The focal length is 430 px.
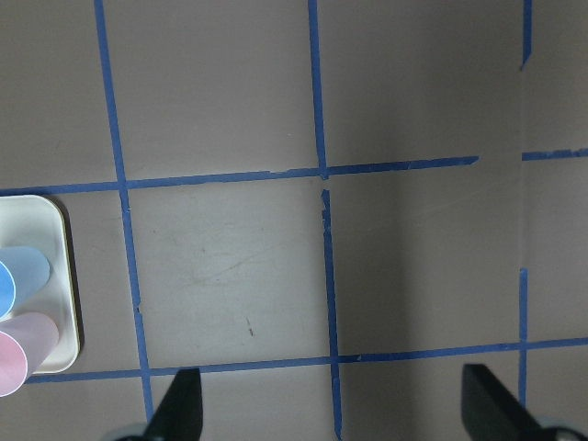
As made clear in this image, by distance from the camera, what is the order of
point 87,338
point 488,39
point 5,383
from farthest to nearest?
point 87,338
point 488,39
point 5,383

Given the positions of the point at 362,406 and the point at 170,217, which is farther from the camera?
the point at 362,406

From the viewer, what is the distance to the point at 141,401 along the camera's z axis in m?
0.55

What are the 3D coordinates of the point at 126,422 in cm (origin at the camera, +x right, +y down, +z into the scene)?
(-22.0, 25.9, 55.0)

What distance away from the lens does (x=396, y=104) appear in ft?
1.62

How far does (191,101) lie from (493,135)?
35.6 centimetres

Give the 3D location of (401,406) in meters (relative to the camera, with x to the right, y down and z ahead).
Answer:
(0.135, 0.238, 0.551)

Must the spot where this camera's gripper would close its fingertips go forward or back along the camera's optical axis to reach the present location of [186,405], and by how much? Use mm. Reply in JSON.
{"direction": "back", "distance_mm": 34}

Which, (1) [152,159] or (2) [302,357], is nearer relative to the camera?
(1) [152,159]

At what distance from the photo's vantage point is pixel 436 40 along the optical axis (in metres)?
0.48

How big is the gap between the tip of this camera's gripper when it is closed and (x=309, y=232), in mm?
359

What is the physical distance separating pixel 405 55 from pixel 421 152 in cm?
11.1

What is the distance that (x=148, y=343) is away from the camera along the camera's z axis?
0.54m

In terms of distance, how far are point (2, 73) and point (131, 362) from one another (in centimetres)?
37.4

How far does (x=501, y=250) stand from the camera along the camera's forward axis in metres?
0.52

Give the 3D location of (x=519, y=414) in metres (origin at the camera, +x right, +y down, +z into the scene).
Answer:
(0.059, 0.051, 0.113)

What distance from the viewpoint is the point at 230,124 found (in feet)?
1.63

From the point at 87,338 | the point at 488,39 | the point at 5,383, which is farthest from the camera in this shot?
the point at 87,338

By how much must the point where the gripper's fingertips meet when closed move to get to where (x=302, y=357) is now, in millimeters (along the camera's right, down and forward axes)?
(-5, 114, 379)

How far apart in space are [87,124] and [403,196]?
380 mm

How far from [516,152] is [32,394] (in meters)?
0.67

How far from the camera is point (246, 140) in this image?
0.50 m

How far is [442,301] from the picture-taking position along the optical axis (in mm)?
531

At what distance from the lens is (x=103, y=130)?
495 millimetres

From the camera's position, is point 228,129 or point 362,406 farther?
point 362,406

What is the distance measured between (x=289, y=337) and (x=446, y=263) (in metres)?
0.22

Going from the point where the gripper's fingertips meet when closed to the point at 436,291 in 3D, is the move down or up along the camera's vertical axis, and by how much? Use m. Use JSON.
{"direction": "down", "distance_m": 0.029}
